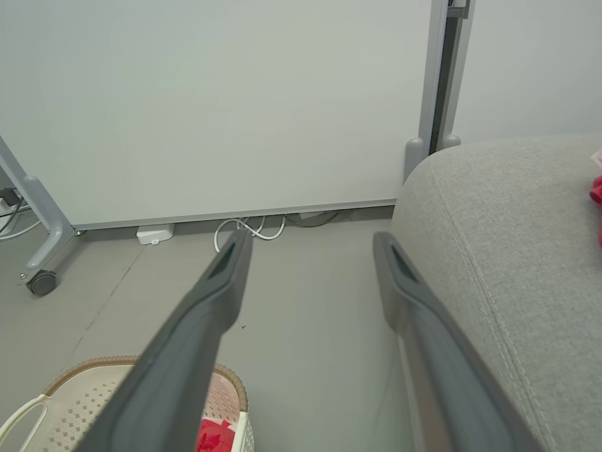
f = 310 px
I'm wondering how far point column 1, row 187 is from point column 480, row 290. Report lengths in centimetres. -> The distance is about 181.5cm.
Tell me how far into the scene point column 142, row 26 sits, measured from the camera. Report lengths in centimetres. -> Around 55.1cm.
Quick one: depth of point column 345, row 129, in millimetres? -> Somewhere near 658mm.
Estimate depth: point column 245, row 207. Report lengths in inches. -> Estimated at 31.6in.
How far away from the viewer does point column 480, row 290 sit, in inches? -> Somewhere near 9.2in.
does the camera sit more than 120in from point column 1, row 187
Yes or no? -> No.
